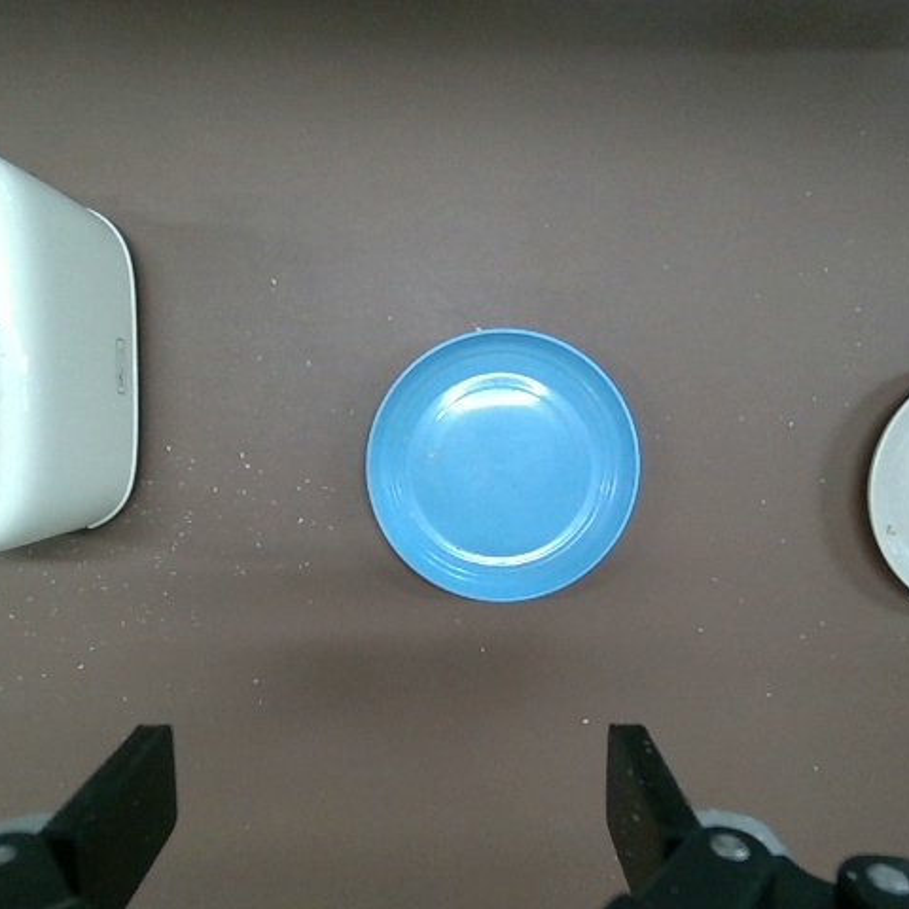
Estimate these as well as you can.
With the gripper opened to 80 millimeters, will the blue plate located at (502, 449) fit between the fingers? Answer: no
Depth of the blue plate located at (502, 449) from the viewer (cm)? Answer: Close to 54.9 centimeters.
